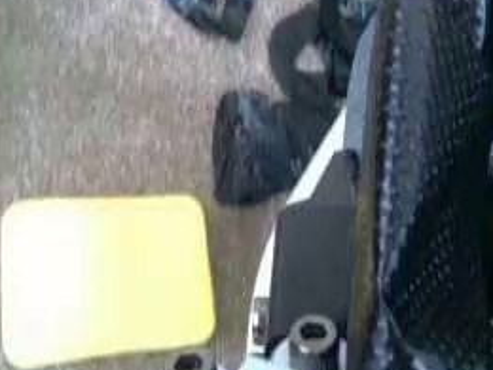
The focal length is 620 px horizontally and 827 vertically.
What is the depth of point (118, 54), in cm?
40.5
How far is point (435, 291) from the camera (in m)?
0.09
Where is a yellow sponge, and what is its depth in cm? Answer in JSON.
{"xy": [103, 276], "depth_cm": 34.4}
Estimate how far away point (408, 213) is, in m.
0.09
